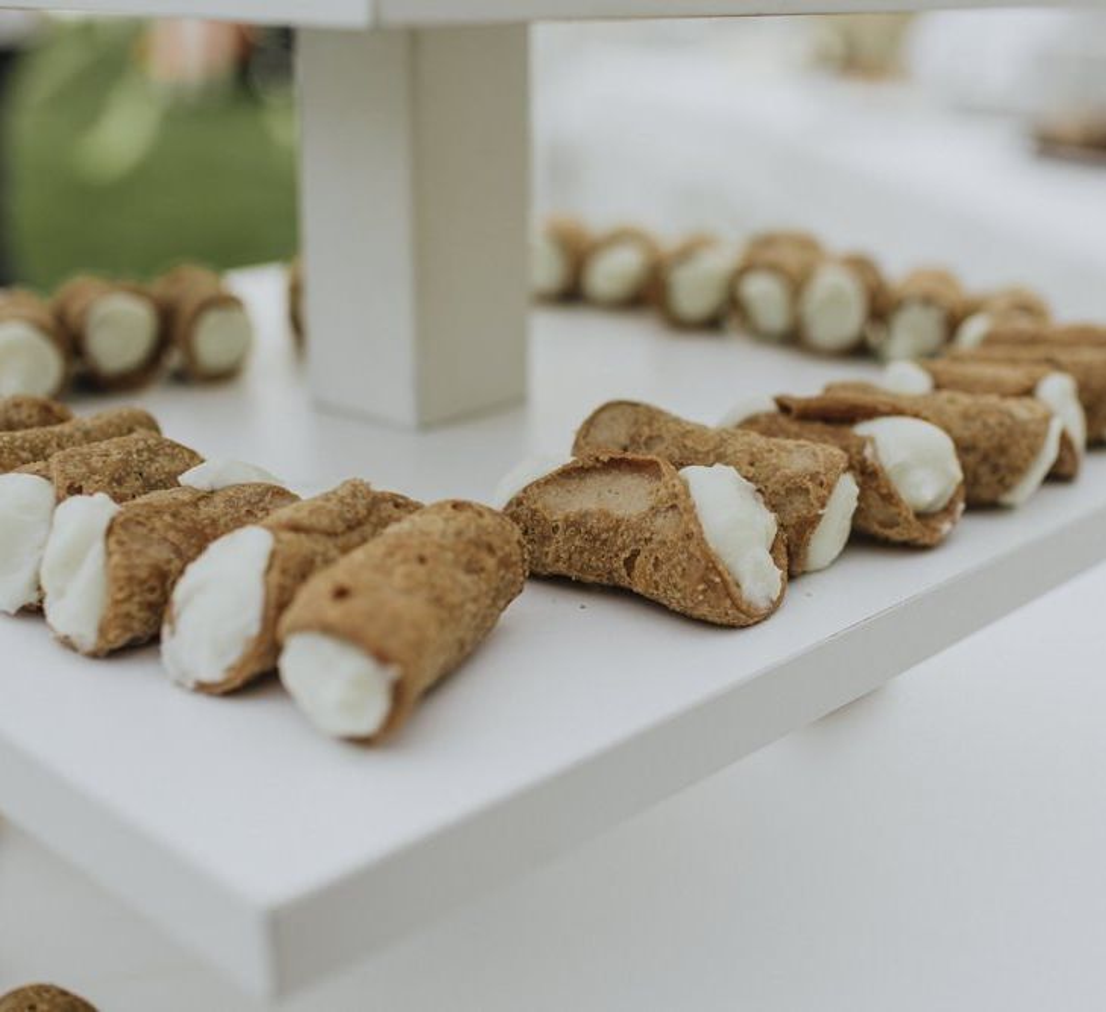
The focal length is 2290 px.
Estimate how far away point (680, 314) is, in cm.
89.6
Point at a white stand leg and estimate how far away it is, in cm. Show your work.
Position in the image: (414, 217)
Endpoints: (414, 29), (417, 424)
Size in pixels = sqrt((417 - 414)^2 + (424 - 29)^2) = 395 px
Actual size ≈ 12.9 cm
Distance = focal length * actual size / size in pixels = 2290 * 12.9 / 395 = 74.8 cm
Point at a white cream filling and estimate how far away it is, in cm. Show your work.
Position in the image: (217, 609)
Endpoints: (181, 685), (255, 527)
Size in pixels = sqrt((255 - 181)^2 + (685 - 527)^2) = 174 px
Actual size ≈ 4.0 cm
Distance = focal length * actual size / size in pixels = 2290 * 4.0 / 174 = 52.6 cm
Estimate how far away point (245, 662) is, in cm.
52.6
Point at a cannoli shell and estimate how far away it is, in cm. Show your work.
Position in the image: (631, 536)
Endpoints: (525, 487), (777, 603)
Size in pixels = sqrt((777 - 525)^2 + (603 - 487)^2) = 277 px
Actual size ≈ 7.0 cm
Distance = focal length * actual size / size in pixels = 2290 * 7.0 / 277 = 57.9 cm
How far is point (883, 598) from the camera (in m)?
0.588
